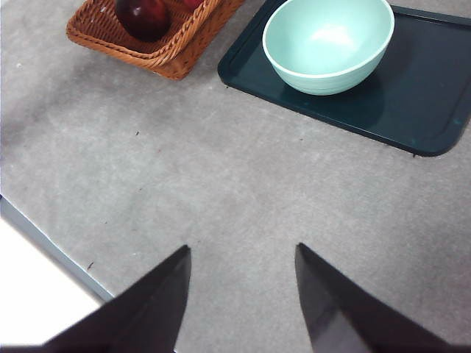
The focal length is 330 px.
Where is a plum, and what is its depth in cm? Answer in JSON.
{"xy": [143, 15], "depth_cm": 41.5}
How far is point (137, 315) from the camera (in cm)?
7.7
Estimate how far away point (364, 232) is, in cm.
28.2
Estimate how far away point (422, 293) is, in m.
0.25
